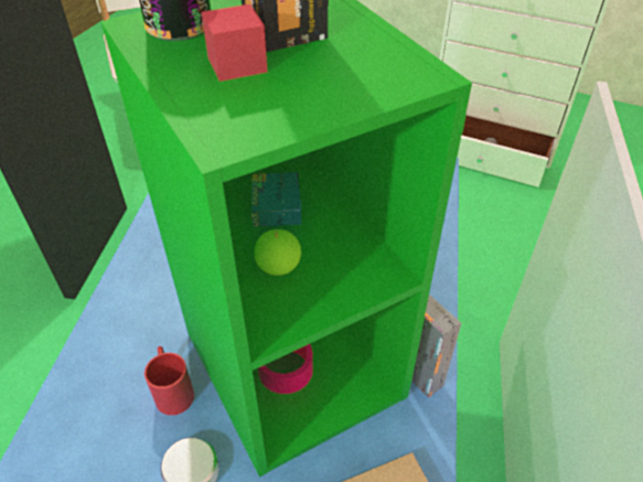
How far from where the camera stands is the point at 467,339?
1.987m

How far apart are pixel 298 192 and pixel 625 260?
0.574 m

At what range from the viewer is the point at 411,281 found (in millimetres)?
786

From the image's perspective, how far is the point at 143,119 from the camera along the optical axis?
0.650 m

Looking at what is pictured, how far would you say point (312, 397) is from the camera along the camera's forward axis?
3.253ft

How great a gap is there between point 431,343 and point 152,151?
1.656ft

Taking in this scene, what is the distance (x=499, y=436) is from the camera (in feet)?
5.735

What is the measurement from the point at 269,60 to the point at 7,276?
1945mm

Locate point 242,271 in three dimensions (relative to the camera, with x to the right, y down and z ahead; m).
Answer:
(-0.106, 0.041, 0.798)

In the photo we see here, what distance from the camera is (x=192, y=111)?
1.790 ft

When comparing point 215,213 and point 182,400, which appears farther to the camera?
point 182,400

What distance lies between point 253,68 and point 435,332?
0.494 meters

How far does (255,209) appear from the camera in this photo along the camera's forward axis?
84.1 centimetres

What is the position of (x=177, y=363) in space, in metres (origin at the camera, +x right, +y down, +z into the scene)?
(-0.239, 0.203, 0.984)

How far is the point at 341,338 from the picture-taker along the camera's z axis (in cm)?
107.5

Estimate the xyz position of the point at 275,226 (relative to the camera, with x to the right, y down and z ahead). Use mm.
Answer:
(-67, -21, 858)

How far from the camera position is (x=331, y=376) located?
1.019 meters

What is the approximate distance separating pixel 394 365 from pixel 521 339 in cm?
84.0

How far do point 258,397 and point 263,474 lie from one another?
0.415 feet
